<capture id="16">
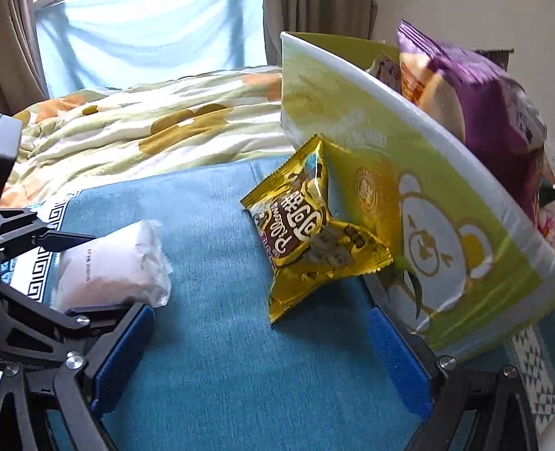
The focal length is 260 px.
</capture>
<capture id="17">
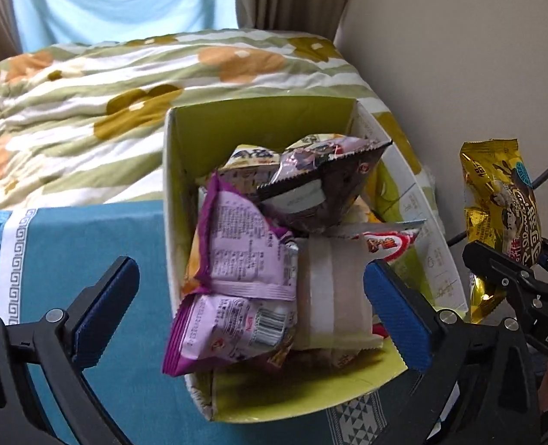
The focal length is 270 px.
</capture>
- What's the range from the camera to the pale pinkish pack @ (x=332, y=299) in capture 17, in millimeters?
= 212
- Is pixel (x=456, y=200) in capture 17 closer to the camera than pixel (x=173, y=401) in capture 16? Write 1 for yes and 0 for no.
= 0
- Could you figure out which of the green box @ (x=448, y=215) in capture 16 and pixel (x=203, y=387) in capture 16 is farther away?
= pixel (x=203, y=387) in capture 16
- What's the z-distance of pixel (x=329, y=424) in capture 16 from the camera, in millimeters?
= 119
